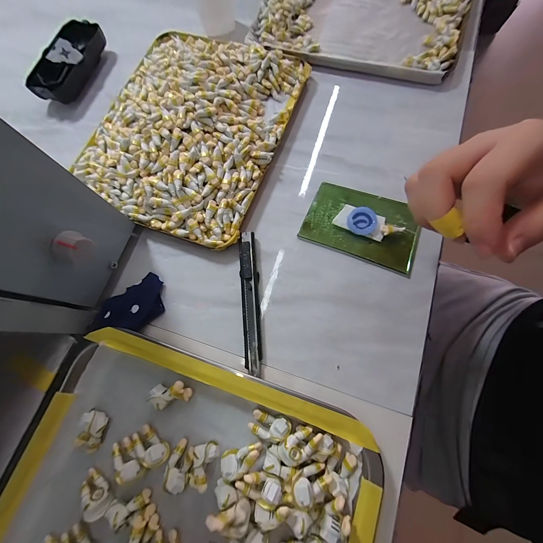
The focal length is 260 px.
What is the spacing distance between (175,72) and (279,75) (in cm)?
11.2

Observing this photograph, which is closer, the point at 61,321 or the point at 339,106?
the point at 61,321

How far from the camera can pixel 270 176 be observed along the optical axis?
27.0cm

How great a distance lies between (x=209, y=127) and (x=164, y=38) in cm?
17.7

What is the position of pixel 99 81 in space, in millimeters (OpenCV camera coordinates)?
(-217, -241, 324)

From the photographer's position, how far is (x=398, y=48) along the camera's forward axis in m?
0.30

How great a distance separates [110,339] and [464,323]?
42.3 centimetres

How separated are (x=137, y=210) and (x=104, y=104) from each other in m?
0.17

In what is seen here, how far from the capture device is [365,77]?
0.29 m

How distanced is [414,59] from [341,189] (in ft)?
0.55

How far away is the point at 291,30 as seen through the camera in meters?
0.31

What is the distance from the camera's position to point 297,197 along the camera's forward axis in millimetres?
263

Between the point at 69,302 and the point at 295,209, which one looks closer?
the point at 69,302

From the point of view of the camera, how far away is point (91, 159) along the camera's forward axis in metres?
0.27

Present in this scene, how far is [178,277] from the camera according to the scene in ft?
0.82

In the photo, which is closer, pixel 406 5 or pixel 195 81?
pixel 195 81

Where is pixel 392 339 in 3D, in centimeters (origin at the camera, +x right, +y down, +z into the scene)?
(10.3, 5.8, 21.8)

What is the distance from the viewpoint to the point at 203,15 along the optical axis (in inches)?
12.43

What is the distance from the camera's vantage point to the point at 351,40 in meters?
0.30

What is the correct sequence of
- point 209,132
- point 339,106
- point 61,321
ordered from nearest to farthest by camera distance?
point 61,321
point 209,132
point 339,106

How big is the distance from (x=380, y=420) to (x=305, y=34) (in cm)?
42.3

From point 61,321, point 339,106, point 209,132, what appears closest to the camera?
point 61,321

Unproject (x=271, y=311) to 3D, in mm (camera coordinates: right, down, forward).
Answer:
(0, 36, 233)
